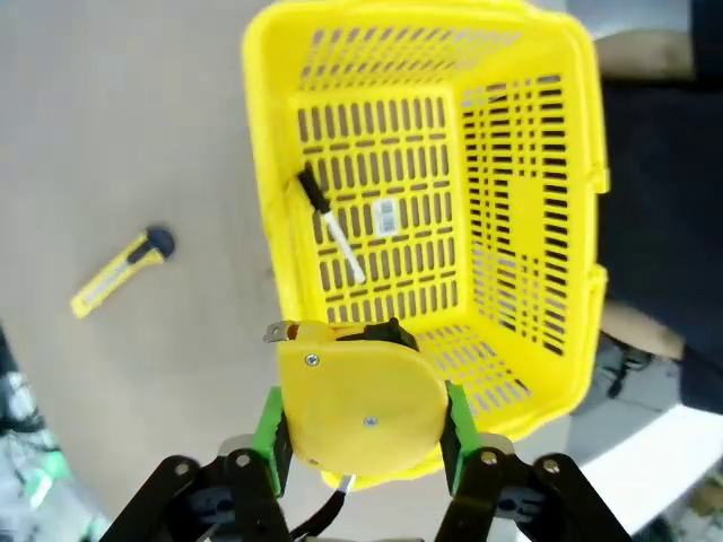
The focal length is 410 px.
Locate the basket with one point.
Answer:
(542, 226)

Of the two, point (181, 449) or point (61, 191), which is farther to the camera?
point (181, 449)

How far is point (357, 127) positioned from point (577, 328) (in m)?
0.294

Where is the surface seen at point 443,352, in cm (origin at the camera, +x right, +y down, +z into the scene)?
(8.8, 7.8, 43.5)

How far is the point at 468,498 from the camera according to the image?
0.266 ft

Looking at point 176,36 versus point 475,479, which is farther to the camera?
point 176,36

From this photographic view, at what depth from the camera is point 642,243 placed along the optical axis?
39.4cm

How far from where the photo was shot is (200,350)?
1.430ft

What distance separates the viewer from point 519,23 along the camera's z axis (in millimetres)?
242

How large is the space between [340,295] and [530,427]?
24.4cm

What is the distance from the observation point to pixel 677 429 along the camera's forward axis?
2.726 feet

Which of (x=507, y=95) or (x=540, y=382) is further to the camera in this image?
(x=540, y=382)

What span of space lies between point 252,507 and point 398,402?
55 millimetres

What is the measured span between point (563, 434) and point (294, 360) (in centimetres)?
71.8

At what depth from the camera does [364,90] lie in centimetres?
39.4

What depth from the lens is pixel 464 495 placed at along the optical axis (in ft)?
0.271

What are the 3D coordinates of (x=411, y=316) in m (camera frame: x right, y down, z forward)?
(0.059, 0.043, 0.485)

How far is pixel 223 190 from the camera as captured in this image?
0.397 m
